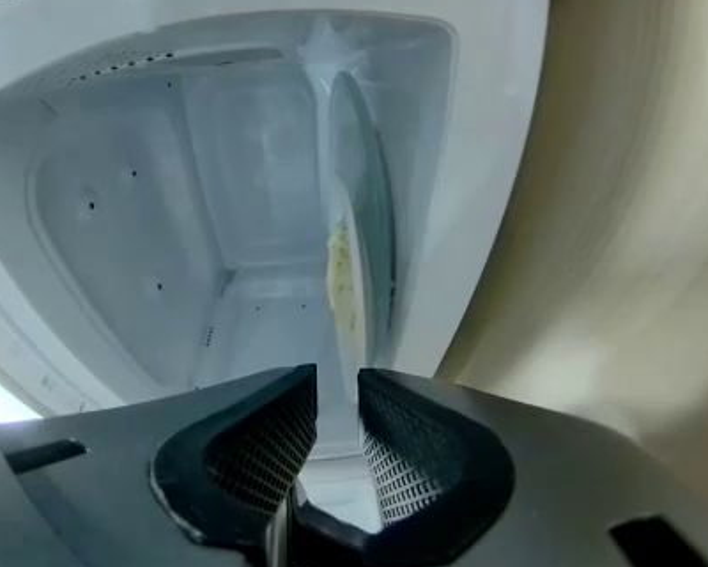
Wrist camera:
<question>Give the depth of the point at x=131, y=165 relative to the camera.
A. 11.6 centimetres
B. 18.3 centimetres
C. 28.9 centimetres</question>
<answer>B</answer>
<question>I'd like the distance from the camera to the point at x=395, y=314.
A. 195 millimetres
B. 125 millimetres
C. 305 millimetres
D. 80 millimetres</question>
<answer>B</answer>
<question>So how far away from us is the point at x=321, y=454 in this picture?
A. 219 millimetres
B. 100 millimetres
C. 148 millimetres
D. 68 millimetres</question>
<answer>A</answer>
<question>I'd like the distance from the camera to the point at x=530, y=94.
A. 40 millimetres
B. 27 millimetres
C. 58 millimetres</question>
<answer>C</answer>
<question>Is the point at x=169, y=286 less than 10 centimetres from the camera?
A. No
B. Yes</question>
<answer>A</answer>
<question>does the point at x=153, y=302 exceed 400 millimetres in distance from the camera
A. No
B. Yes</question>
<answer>A</answer>
